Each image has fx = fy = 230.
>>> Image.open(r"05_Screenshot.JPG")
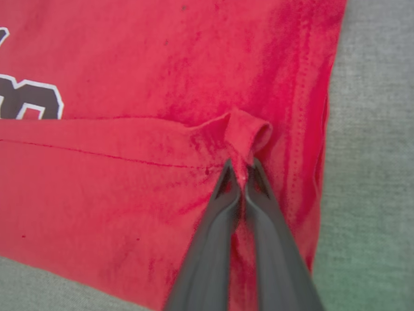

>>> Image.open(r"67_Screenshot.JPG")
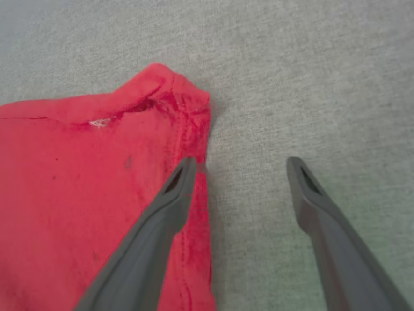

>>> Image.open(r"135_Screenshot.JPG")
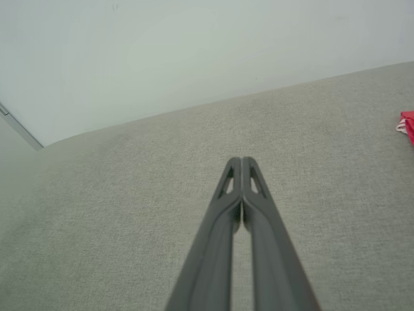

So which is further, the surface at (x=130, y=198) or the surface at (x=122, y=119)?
The surface at (x=122, y=119)
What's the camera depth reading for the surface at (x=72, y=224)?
13.7 inches
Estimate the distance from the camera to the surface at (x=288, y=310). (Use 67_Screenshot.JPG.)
4.0 inches
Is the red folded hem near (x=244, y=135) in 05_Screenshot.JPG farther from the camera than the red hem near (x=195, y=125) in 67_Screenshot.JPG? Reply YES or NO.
NO
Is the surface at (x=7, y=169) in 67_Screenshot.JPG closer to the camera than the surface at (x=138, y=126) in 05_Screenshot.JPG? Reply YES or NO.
NO
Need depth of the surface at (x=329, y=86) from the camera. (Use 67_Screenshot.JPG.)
4.3 inches
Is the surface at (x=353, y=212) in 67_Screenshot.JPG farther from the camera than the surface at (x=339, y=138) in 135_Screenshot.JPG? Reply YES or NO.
NO
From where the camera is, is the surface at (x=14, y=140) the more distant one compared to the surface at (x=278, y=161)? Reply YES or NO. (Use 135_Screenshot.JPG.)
YES
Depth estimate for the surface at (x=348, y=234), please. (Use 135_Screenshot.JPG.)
7.7 inches
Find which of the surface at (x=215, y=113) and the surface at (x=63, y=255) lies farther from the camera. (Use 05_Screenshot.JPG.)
The surface at (x=63, y=255)
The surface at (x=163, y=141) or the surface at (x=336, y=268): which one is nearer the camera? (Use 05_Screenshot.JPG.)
The surface at (x=336, y=268)
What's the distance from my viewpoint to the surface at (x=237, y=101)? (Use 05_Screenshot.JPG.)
4.0 inches
